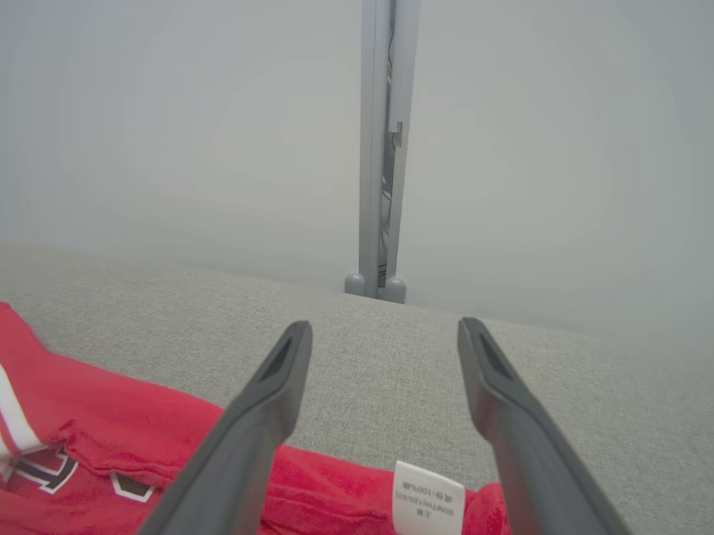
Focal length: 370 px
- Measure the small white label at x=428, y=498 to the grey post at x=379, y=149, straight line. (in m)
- It's about 0.531 metres.
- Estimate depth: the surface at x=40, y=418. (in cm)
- 18.8 centimetres from the camera.
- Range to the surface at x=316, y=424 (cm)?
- Estimated at 22.1 centimetres.
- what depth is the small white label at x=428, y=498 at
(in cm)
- About 11.9 centimetres from the camera.
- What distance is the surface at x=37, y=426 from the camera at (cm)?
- The depth is 18.4 centimetres.
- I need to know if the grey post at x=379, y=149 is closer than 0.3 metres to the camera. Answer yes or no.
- no
